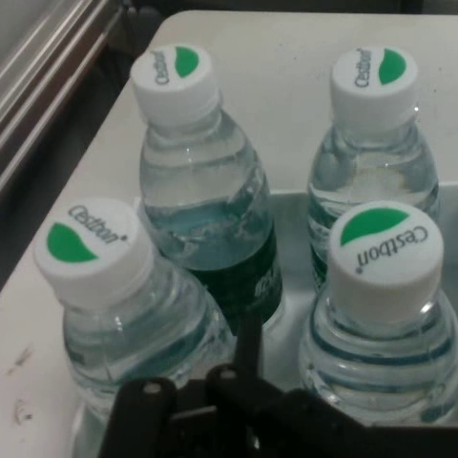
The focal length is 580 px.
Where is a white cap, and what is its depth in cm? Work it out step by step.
Position in the image: (93, 252)
Endpoints: (66, 209), (124, 299)
Apparent span = √((124 − 66)² + (299 − 209)²) = 107 px
True span ≈ 3.2 cm
Distance = focal length × true span / apparent span = 580 × 3.2 / 107 = 17.3 cm
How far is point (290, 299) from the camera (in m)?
0.366
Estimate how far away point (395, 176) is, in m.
0.229
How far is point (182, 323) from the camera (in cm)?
19.8
